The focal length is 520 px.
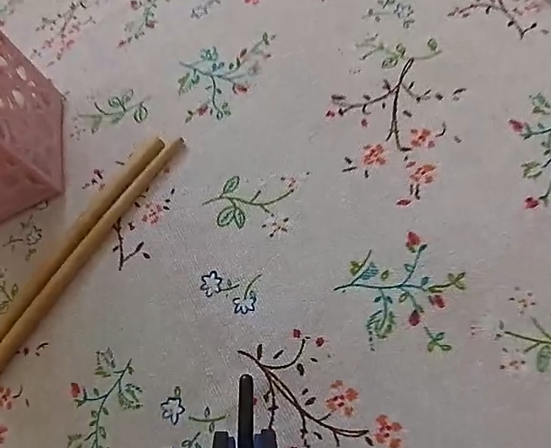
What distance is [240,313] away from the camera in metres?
0.180

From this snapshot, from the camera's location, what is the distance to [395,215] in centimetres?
18.3

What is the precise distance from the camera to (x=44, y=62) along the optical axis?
279 millimetres

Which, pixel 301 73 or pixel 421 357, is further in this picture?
pixel 301 73

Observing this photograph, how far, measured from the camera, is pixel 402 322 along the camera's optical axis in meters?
0.166

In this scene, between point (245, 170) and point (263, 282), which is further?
point (245, 170)

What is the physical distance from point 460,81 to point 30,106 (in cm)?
18.9

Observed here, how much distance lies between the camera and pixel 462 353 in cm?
15.6

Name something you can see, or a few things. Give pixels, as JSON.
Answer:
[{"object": "thin black chopstick", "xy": [243, 407]}]

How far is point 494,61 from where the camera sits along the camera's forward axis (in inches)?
8.00

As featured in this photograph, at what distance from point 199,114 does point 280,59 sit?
0.145ft

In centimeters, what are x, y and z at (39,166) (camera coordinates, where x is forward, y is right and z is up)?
(21.5, -10.4, 2.9)

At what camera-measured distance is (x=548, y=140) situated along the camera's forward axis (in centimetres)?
18.2

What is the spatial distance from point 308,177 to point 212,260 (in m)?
0.048

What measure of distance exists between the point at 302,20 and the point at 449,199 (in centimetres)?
11.6

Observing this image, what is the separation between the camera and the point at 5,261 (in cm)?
22.2

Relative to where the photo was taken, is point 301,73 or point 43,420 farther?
point 301,73

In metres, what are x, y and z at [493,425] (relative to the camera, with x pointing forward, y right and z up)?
(0.144, 0.069, -0.060)
